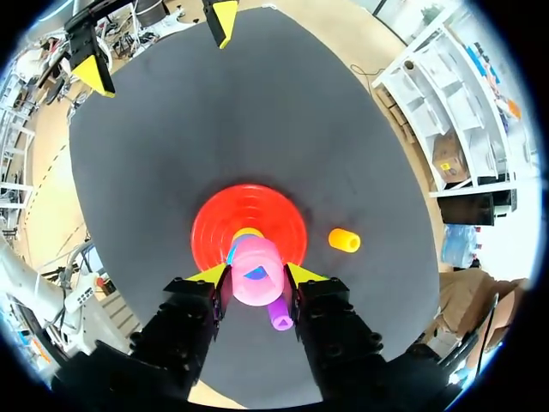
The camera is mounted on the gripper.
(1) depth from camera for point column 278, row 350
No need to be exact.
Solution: The depth is 27 cm.
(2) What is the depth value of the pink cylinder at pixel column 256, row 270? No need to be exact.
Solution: It's about 10 cm away.
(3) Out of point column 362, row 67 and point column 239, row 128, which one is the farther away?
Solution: Point column 362, row 67 is more distant.
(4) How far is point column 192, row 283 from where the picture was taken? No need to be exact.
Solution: Close to 7 cm.
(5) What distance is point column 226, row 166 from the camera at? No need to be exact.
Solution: I'd estimate 27 cm.
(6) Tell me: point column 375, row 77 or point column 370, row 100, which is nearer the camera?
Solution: The closer one is point column 370, row 100.
